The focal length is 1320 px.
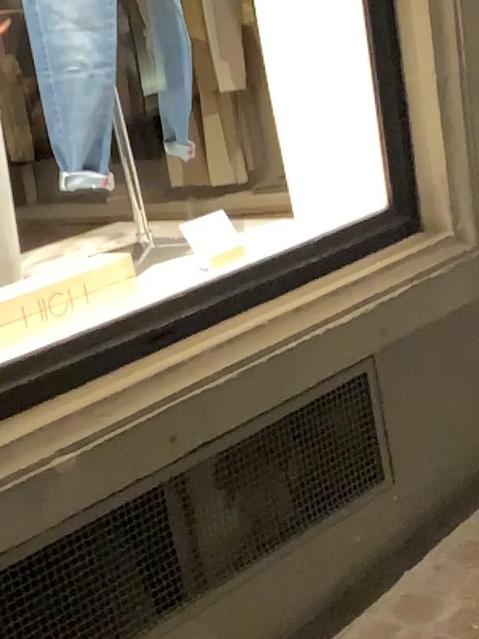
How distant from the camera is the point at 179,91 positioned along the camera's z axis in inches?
123

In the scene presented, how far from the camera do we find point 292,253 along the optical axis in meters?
2.84

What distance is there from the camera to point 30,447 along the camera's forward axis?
214 cm

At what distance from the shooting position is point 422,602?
2593 mm

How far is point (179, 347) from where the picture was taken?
8.03ft

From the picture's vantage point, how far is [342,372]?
8.77 ft

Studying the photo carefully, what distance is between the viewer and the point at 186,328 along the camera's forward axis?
8.24ft

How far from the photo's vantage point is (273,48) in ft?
10.5
